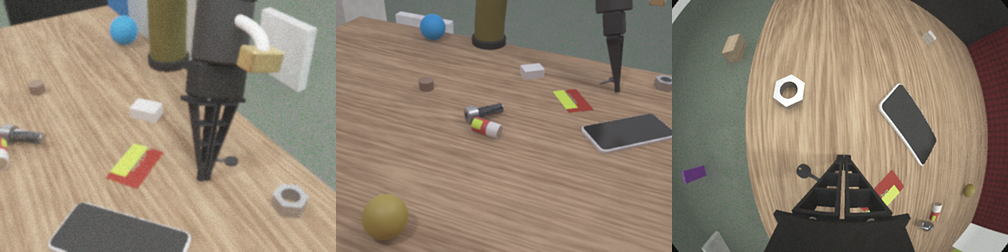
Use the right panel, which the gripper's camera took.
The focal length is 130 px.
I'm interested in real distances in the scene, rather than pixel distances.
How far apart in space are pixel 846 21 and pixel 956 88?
1.360 ft

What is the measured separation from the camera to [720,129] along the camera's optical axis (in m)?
0.834

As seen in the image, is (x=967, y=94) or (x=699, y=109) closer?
(x=967, y=94)

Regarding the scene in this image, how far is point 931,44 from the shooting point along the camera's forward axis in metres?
0.284

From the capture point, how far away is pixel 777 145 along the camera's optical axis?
16.0 centimetres

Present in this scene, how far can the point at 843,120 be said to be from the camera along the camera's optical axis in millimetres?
186

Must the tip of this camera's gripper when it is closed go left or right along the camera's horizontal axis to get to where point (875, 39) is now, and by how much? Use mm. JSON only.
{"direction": "right", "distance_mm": 70}

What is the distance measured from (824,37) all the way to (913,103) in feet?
0.679

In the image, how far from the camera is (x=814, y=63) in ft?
0.597

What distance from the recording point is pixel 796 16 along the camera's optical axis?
0.179 m

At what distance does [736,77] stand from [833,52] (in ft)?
4.227

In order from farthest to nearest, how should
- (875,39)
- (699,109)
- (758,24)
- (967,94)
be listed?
(758,24) → (699,109) → (967,94) → (875,39)

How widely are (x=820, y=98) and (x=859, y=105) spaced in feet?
0.199

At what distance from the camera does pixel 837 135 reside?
18.2cm

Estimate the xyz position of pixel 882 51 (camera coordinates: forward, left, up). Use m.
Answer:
(0.218, -0.086, 0.153)

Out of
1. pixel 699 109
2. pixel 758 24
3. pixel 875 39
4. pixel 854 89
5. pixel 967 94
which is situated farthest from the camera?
pixel 758 24

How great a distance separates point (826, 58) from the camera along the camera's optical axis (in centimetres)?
18.8

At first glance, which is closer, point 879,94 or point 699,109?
point 879,94

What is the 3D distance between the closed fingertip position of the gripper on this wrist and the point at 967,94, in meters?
0.585

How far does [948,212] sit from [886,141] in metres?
0.424

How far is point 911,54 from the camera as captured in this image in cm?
24.3

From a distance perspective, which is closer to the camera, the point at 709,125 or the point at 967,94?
the point at 967,94

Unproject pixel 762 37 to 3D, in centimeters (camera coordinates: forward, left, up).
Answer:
(16.1, 14.0, 16.0)

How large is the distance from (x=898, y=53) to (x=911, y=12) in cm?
30.5

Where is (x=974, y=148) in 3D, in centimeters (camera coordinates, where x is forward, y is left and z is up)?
(32.9, -59.8, -9.8)

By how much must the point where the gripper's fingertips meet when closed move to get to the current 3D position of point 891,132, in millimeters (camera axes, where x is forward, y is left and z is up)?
(28, -83, 34)
